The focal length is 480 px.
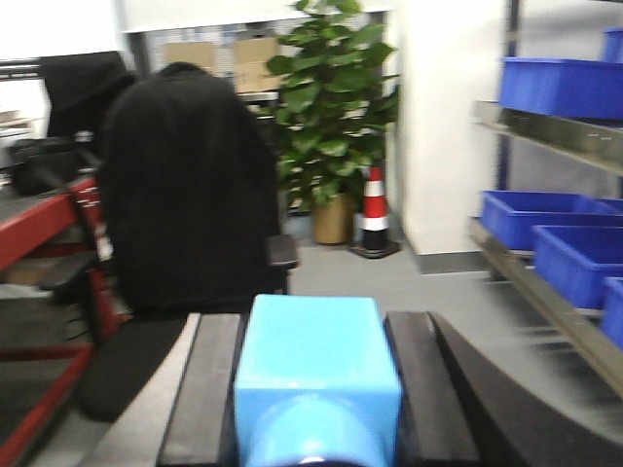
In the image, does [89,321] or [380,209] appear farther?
[380,209]

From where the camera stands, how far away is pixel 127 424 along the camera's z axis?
0.258 feet

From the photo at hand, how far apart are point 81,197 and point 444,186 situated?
157.4 cm

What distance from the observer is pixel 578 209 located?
2.089 meters

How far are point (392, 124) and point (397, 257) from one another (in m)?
0.795

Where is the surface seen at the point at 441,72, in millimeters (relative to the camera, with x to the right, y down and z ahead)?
(580, -650, 2166)

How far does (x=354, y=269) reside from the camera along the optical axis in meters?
2.545

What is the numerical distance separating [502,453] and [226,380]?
0.047 meters

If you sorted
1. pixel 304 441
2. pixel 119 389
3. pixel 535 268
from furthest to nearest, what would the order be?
pixel 535 268 → pixel 119 389 → pixel 304 441

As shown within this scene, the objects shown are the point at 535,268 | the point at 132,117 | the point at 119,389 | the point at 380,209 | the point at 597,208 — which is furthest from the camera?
the point at 380,209

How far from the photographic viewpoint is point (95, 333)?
136.0cm

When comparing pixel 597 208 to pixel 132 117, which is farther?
pixel 597 208

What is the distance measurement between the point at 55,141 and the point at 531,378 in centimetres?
183.3

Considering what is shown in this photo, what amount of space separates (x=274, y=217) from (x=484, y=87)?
1252mm

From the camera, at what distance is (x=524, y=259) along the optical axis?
1.823m

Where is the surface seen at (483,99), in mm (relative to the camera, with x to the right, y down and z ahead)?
(772, -531, 2179)

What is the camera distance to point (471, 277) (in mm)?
2400

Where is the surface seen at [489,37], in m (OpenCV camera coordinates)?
(0.769, -0.782, 2.106)

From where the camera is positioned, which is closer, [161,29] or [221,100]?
[221,100]

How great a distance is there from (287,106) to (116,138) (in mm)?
1185

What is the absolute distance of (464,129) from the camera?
2233 millimetres

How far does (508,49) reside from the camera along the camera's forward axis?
2.018m

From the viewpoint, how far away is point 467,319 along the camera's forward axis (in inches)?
80.94
